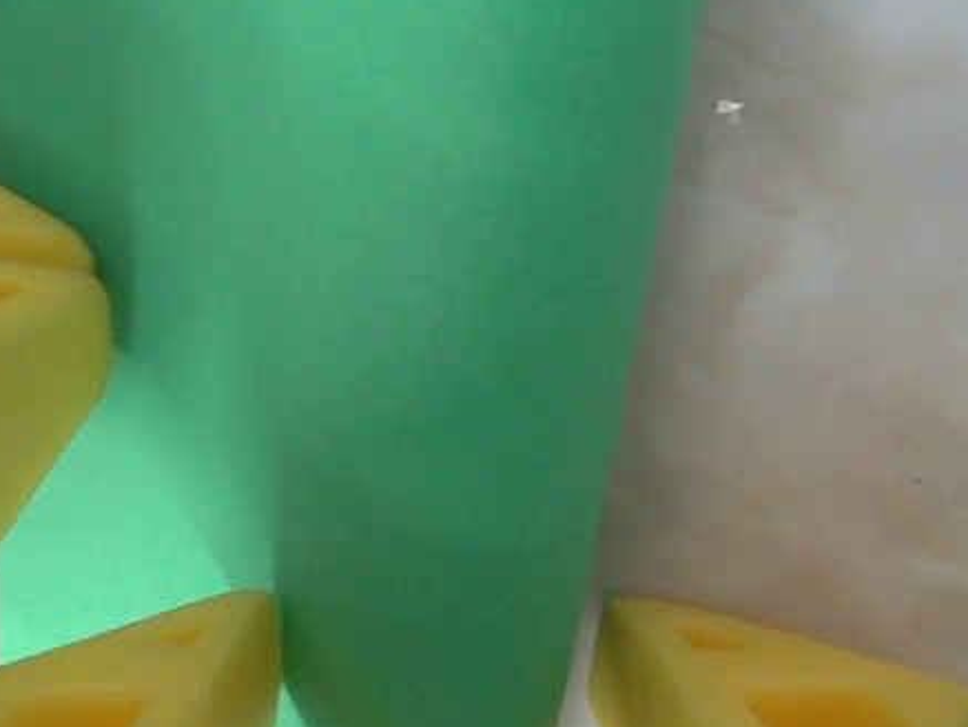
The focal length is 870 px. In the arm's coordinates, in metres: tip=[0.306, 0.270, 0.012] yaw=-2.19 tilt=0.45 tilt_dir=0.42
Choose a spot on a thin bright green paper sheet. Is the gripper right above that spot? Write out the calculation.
Thin bright green paper sheet: pixel (333, 32)
Spot straight below the gripper: (449, 631)
Error right in the picture: about -0.011 m
Error up in the picture: about 0.061 m
Picture right, in the arm's axes = (cos(yaw), sin(yaw)) = (cos(-2.19), sin(-2.19)) = (-0.580, -0.814)
Picture up, in the arm's axes = (-sin(yaw), cos(yaw)) = (0.814, -0.580)
Move = error right * picture right + error up * picture up = -0.011 * (-0.580, -0.814) + 0.061 * (0.814, -0.580) = (0.056, -0.026) m
Target = tip + move = (0.306, 0.270) + (0.056, -0.026) = (0.362, 0.244) m
Length of the move = sqrt(0.056^2 + (-0.026)^2) = 0.062 m
Lined up (within 0.02 m)? 0.062 >= 0.02, so no
